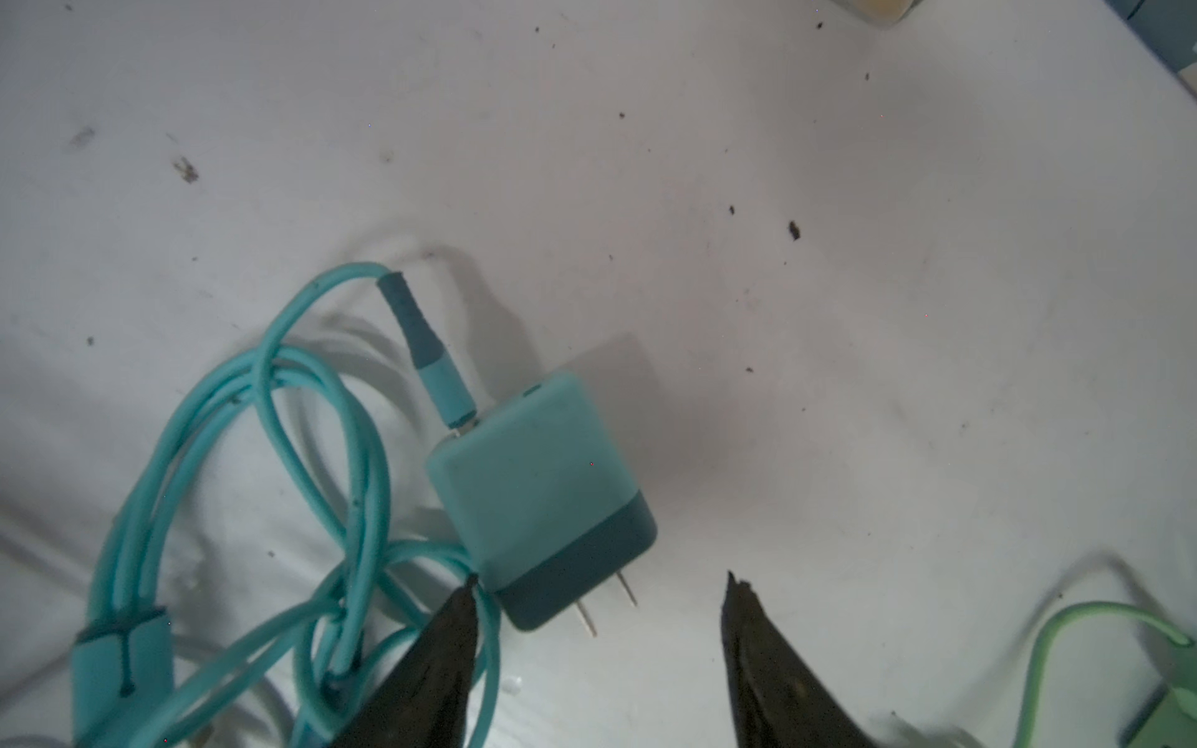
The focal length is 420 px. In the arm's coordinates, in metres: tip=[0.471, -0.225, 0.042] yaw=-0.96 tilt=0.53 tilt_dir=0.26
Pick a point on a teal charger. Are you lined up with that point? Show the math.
Teal charger: pixel (538, 479)
Spot straight below the gripper: (585, 588)
Offset right in the picture: about -0.012 m
Offset up in the picture: about 0.025 m
Picture right, in the arm's axes = (cos(yaw), sin(yaw)) = (cos(-0.96), sin(-0.96)) = (0.574, -0.819)
Picture up, in the arm's axes = (-sin(yaw), cos(yaw)) = (0.819, 0.574)
Move = offset right * picture right + offset up * picture up = -0.012 * (0.574, -0.819) + 0.025 * (0.819, 0.574) = (0.014, 0.024) m
New position = tip + move = (0.471, -0.225) + (0.014, 0.024) = (0.485, -0.201) m
Length of the move = sqrt(0.014^2 + 0.024^2) = 0.028 m
Lined up (within 0.02 m)? 0.028 >= 0.02, so no
